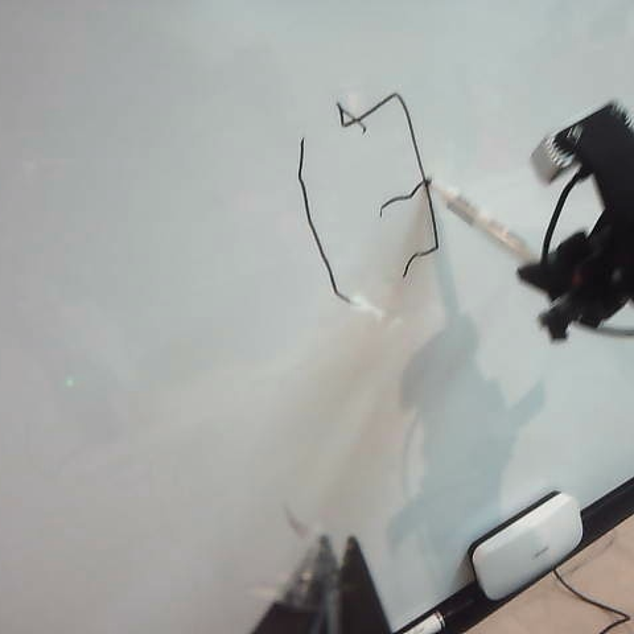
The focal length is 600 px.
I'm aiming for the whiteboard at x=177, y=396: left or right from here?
left
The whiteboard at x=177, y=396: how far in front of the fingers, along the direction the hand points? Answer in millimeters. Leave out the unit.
291
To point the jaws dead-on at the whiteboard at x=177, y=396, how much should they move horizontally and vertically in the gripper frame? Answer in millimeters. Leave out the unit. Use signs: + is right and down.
-151, 184
